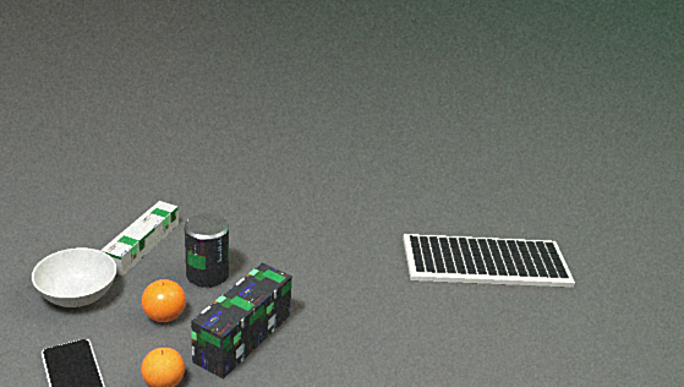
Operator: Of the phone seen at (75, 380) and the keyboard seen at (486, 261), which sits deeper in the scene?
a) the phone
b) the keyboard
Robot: b)
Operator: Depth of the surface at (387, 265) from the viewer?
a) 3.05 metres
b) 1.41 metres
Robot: b)
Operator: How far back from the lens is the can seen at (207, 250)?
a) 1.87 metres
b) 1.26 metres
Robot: b)
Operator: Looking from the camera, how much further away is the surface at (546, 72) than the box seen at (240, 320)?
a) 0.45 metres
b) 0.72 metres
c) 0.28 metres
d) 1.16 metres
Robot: d)
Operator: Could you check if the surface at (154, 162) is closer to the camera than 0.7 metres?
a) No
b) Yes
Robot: a)
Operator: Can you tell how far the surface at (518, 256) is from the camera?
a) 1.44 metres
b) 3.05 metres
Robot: a)
